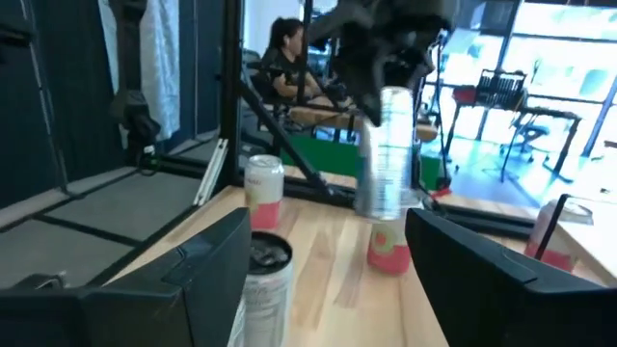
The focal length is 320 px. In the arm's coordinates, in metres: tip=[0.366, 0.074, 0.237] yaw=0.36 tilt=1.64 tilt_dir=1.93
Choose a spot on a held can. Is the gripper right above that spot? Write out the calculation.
Held can: at (386, 159)
Spot straight below the gripper: below the image
Gap right in the image ≈ 0.069 m
Gap up in the image ≈ 0.194 m
Image right, in the arm's axes = (cos(yaw), sin(yaw)) = (cos(0.36), sin(0.36)) = (0.936, 0.352)
Image up, in the arm's axes = (-sin(yaw), cos(yaw)) = (-0.352, 0.936)
Move = gap right × image right + gap up × image up = 0.069 × (0.936, 0.352) + 0.194 × (-0.352, 0.936) = (-0.004, 0.206) m
New position = tip + move = (0.366, 0.074) + (-0.004, 0.206) = (0.362, 0.280) m
Distance to move = √((-0.004)² + 0.206²) = 0.206 m
Lined up (within 0.02 m)? 0.206 ≥ 0.02, so no
